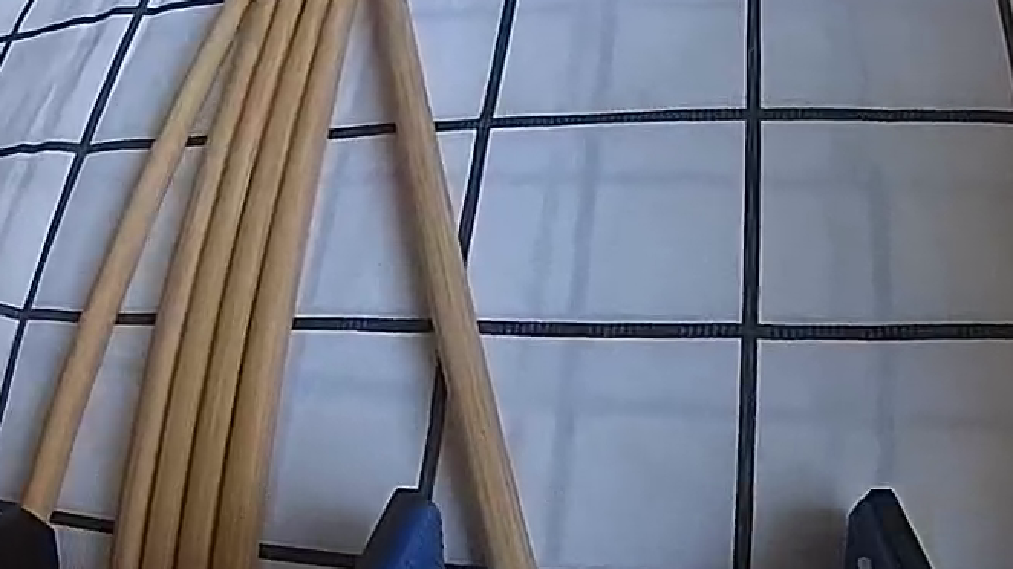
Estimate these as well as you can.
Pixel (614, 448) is 0.000m above the tabletop.
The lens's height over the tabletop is 0.128m.
